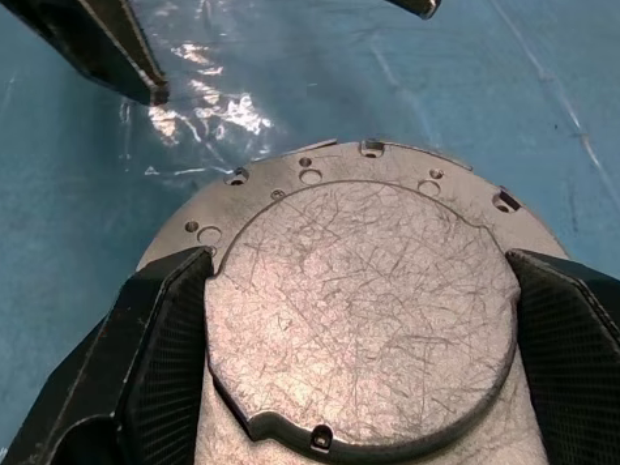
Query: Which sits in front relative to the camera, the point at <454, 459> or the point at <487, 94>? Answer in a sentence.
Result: Comparing the point at <454, 459> with the point at <487, 94>, the nearer to the camera is the point at <454, 459>.
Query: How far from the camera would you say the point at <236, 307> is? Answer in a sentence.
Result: The point at <236, 307> lies at roughly 9.0 centimeters from the camera.
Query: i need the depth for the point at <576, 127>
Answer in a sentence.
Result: Measured from the camera, the point at <576, 127> is 20.3 centimeters away.
